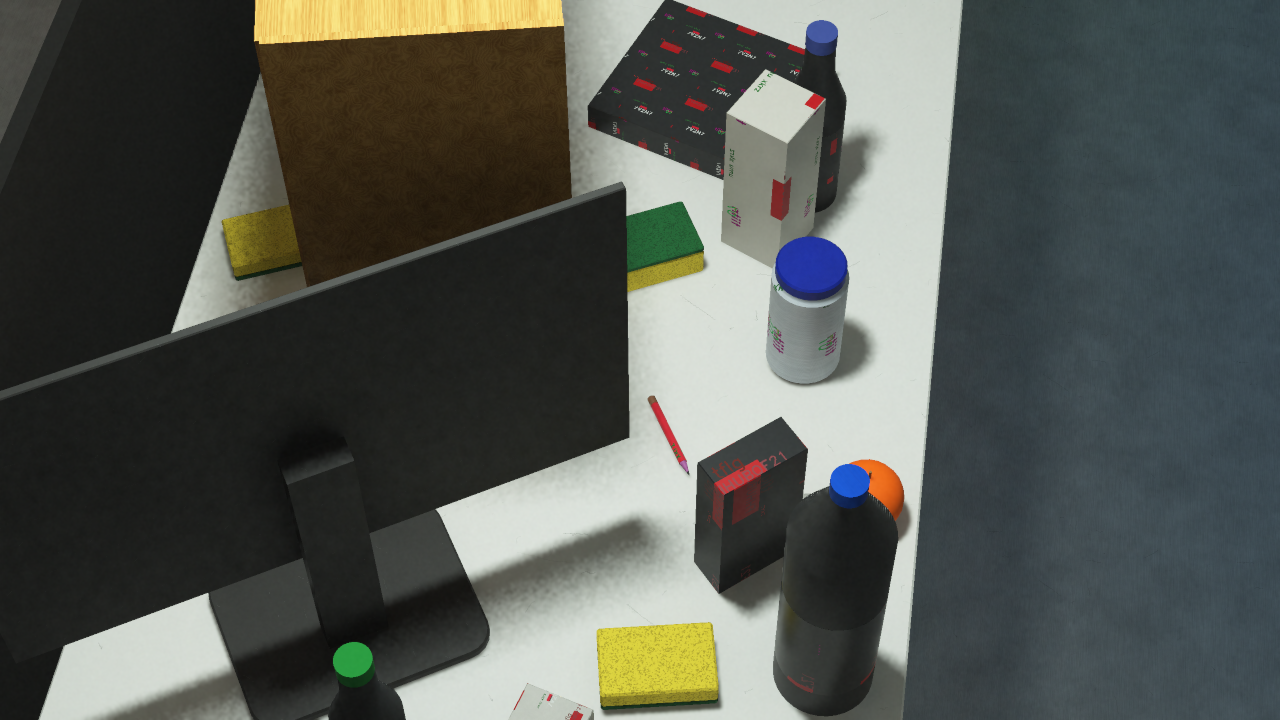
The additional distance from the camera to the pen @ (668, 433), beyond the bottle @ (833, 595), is 33 cm.
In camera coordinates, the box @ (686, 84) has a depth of 223 cm.
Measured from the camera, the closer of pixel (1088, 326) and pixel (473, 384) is pixel (473, 384).
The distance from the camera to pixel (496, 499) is 197 cm.
